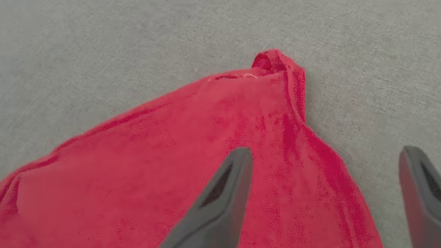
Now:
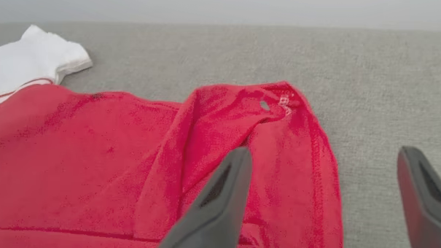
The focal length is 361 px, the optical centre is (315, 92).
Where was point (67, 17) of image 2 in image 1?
out of view
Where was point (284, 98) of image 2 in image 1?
moved
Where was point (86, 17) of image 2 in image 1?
out of view
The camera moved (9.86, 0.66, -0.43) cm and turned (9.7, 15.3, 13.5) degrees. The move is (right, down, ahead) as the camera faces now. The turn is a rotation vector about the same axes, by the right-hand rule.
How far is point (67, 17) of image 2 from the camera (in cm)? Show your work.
Same point in image 1: out of view, so can't triangulate
Depth ≈ 58.5 cm
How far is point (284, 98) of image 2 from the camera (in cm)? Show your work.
Same point in image 1: it moved, so can't triangulate
Depth ≈ 27.2 cm
